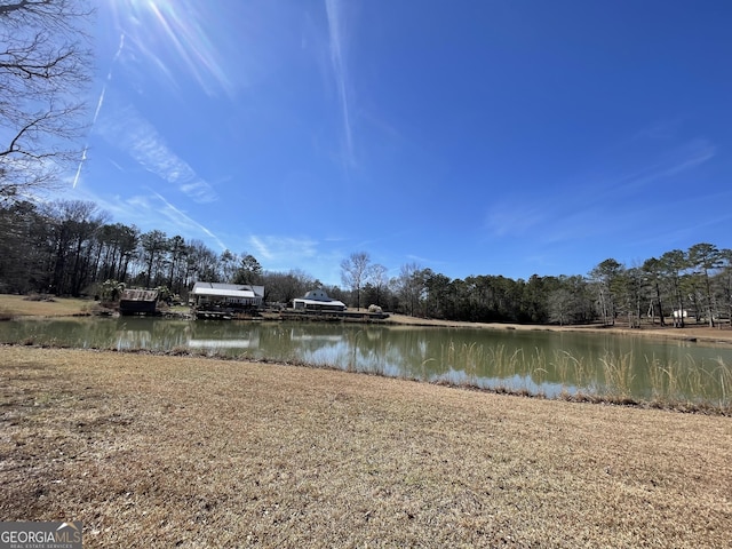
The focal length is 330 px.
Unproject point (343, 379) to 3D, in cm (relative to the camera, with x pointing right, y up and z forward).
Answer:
(-46, -215, 680)

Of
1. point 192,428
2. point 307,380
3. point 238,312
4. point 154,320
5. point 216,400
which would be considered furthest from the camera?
point 238,312

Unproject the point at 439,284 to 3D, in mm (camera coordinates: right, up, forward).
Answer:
(11211, -1477, 50188)

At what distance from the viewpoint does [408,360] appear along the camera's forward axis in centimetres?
1200

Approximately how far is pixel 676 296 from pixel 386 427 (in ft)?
164

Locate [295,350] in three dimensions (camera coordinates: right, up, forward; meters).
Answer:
(-2.64, -2.86, 12.41)

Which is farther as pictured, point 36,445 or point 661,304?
point 661,304

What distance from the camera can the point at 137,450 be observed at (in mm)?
2715

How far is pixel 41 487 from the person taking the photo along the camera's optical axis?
2.06 meters

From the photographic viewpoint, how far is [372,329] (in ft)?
107

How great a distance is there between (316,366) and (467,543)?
23.1 feet

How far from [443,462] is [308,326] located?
3018 centimetres

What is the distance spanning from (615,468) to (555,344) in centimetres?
2040

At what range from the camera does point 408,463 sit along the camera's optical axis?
279 cm

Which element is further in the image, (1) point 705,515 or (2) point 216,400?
(2) point 216,400

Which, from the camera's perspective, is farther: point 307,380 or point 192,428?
point 307,380

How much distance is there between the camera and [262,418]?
3.74 m

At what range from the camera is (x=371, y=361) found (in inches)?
433

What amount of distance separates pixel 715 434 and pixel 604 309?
47.4 meters

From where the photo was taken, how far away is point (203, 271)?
2024 inches

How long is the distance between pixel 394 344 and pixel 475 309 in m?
34.5

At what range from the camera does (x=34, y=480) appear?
2133 millimetres

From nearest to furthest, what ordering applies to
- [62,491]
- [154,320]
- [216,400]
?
[62,491]
[216,400]
[154,320]
